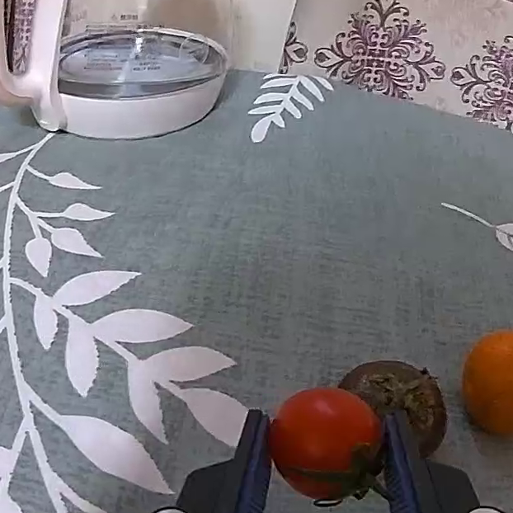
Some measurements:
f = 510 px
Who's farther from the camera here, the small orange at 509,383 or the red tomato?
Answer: the small orange
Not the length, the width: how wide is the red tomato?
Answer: 24 millimeters
